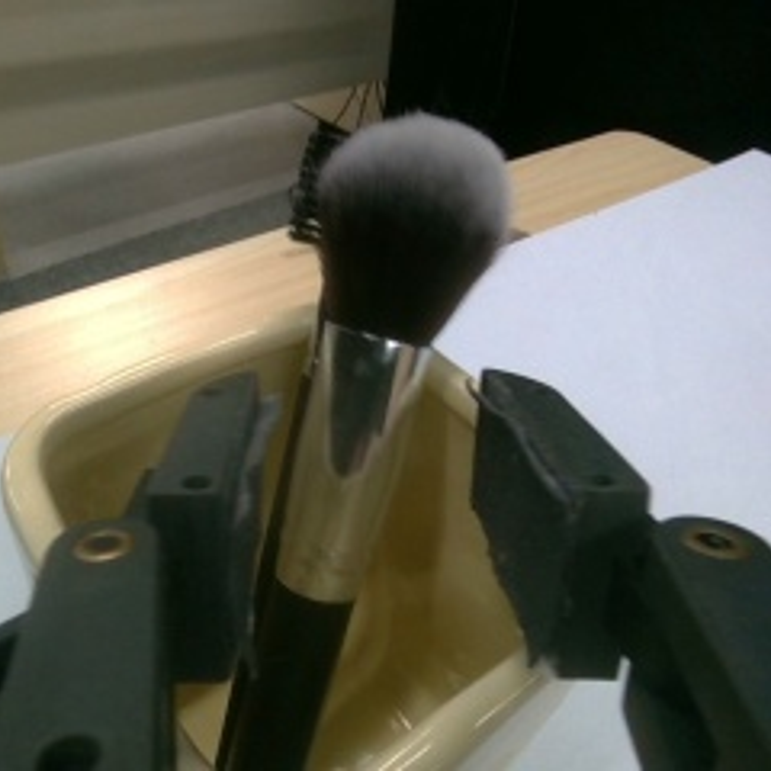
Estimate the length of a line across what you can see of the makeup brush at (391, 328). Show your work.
True size ≈ 9.1 cm
Endpoints: (332, 668), (428, 118)
Apparent size = sqrt((428 - 332)^2 + (668 - 118)^2) = 558 px
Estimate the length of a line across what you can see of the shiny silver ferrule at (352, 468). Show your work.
True size ≈ 1.5 cm
Endpoints: (298, 456), (395, 478)
Apparent size = sqrt((395 - 298)^2 + (478 - 456)^2) = 99 px
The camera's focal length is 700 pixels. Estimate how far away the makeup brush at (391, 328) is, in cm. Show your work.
Depth = focal length * true size / apparent size = 700 * 9.1 / 558 = 11.4 cm
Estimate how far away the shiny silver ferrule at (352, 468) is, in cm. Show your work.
Depth = focal length * true size / apparent size = 700 * 1.5 / 99 = 10.6 cm
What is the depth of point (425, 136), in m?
0.108
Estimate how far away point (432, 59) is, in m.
1.247
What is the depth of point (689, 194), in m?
0.452
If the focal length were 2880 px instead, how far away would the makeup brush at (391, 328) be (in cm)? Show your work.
Depth = focal length * true size / apparent size = 2880 * 9.1 / 558 = 47.0 cm
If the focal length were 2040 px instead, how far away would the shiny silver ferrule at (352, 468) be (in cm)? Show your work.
Depth = focal length * true size / apparent size = 2040 * 1.5 / 99 = 30.9 cm
